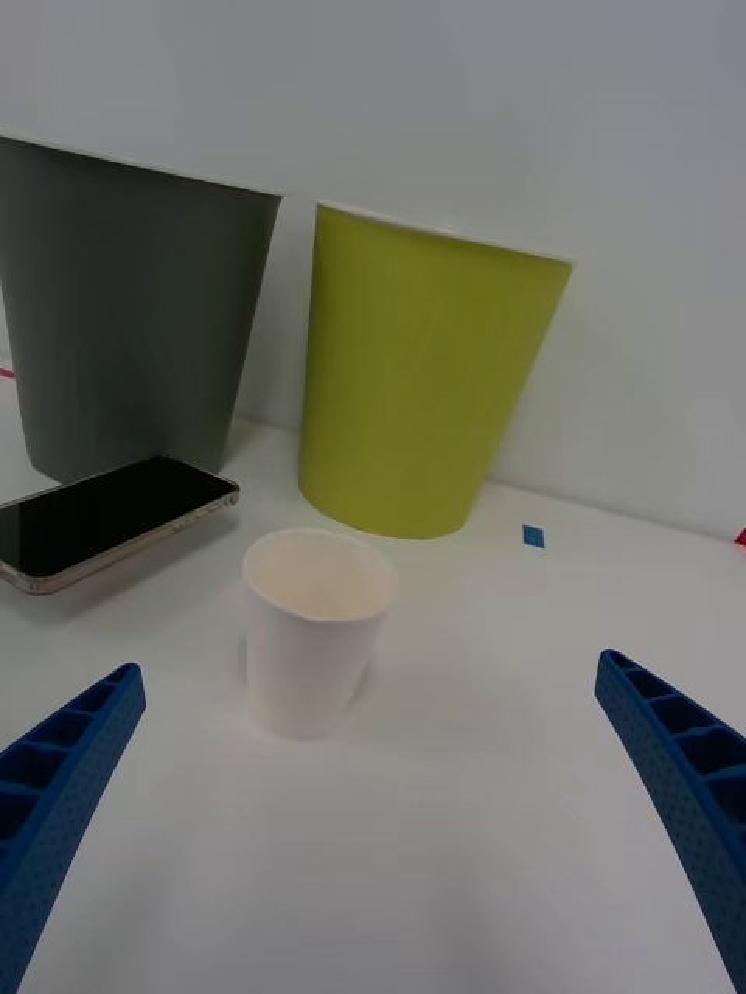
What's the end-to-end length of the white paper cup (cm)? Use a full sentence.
End to end, the white paper cup spans about 9.9 cm.

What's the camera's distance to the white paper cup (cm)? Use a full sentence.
The depth at the white paper cup is 25.1 cm.

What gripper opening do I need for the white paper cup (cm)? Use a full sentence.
A grasp on the white paper cup requires a jaw opening of about 6.0 cm.

